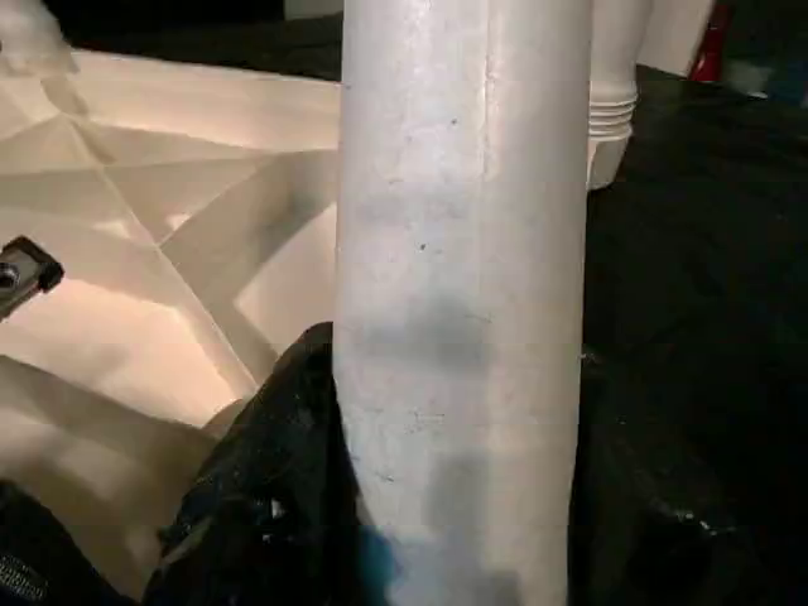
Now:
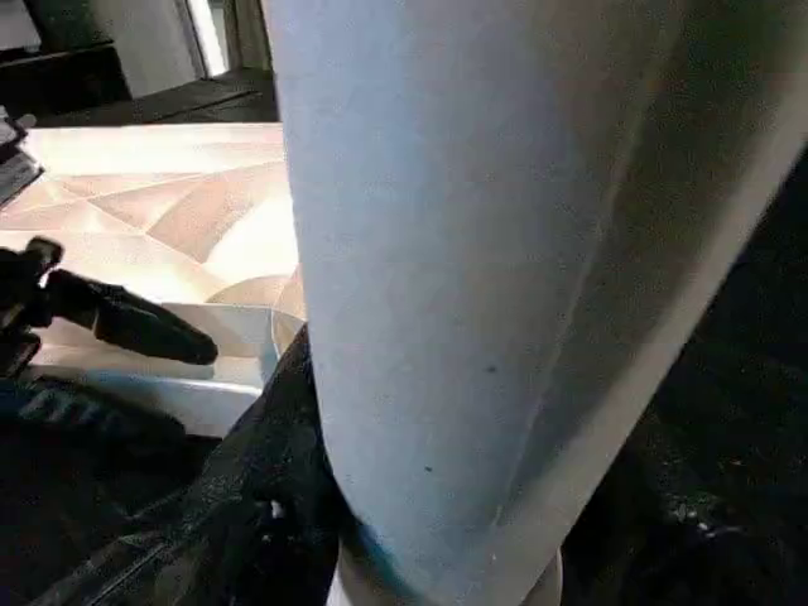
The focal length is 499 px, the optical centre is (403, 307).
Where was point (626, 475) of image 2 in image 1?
on the gripper
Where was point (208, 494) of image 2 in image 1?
on the gripper
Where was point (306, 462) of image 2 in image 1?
on the gripper
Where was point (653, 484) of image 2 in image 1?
on the gripper
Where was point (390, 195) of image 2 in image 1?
moved
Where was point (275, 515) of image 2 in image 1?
on the gripper
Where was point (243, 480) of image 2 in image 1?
on the gripper
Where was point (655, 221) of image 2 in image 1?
moved
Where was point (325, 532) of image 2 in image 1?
on the gripper
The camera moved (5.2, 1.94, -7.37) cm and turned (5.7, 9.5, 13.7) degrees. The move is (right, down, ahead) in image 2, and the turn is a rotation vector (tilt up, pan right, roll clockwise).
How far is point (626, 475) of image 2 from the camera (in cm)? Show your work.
Match in image 1: it moves with the camera, so can't triangulate
Depth by eye ≈ 7.2 cm
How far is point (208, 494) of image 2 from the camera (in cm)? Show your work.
Match in image 1: it moves with the camera, so can't triangulate
Depth by eye ≈ 6.2 cm
